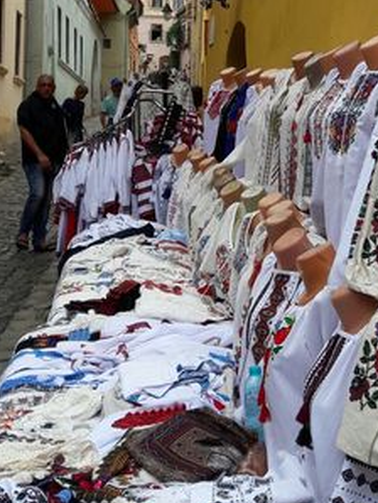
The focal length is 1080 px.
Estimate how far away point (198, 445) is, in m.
2.957
